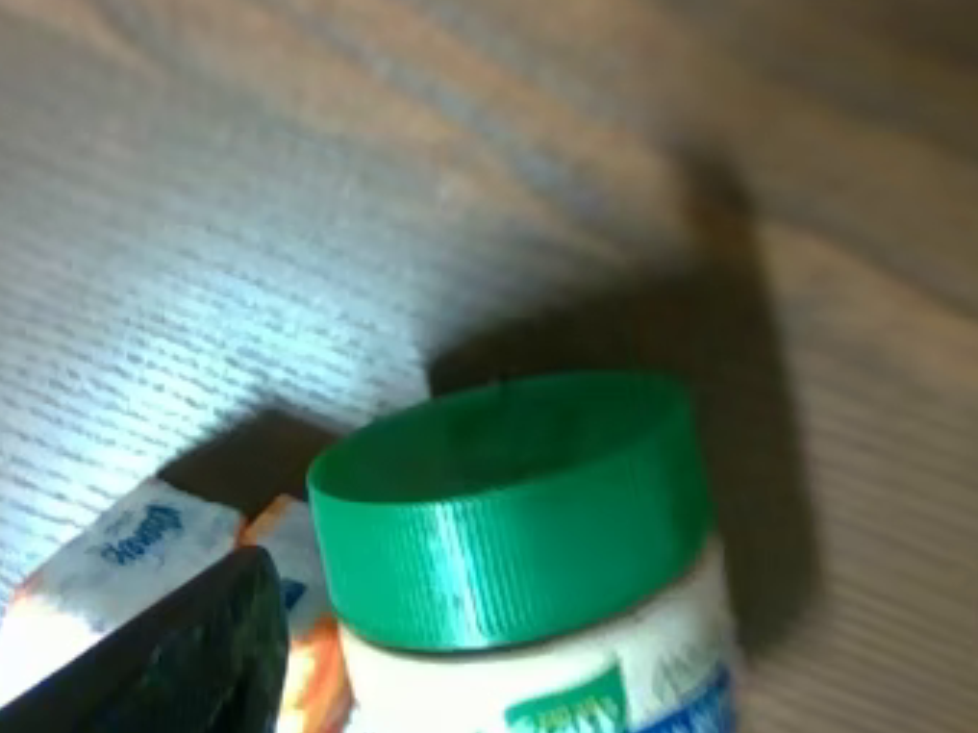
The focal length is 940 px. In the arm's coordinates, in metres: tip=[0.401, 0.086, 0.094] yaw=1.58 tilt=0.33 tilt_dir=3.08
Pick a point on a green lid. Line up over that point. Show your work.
Green lid: pixel (514, 515)
Where the gripper would land: (611, 500)
Offset right in the image: about -0.013 m
Offset up in the image: about -0.001 m
Image right, in the arm's axes = (cos(yaw), sin(yaw)) = (cos(1.58), sin(1.58)) = (-0.009, 1.000)
Image up, in the arm's axes = (-sin(yaw), cos(yaw)) = (-1.000, -0.009)
Move = offset right * image right + offset up * image up = -0.013 * (-0.009, 1.000) + (-0.001) * (-1.000, -0.009) = (0.001, -0.013) m
Goal = tip + move = (0.401, 0.086) + (0.001, -0.013) = (0.402, 0.073) m
Distance to move = sqrt(0.001^2 + (-0.013)^2) = 0.013 m
Lined up before moving (within 0.02 m)? 0.013 < 0.02, so yes
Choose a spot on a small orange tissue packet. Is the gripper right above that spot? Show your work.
Small orange tissue packet: pixel (168, 532)
Where the gripper would land: (611, 500)
Offset right in the image: about -0.084 m
Offset up in the image: about -0.022 m
Image right, in the arm's axes = (cos(yaw), sin(yaw)) = (cos(1.58), sin(1.58)) = (-0.009, 1.000)
Image up, in the arm's axes = (-sin(yaw), cos(yaw)) = (-1.000, -0.009)
Move = offset right * image right + offset up * image up = -0.084 * (-0.009, 1.000) + (-0.022) * (-1.000, -0.009) = (0.023, -0.084) m
Goal = tip + move = (0.401, 0.086) + (0.023, -0.084) = (0.424, 0.002) m
Distance to move = sqrt(0.023^2 + (-0.084)^2) = 0.087 m
Lined up (within 0.02 m)? 0.087 >= 0.02, so no
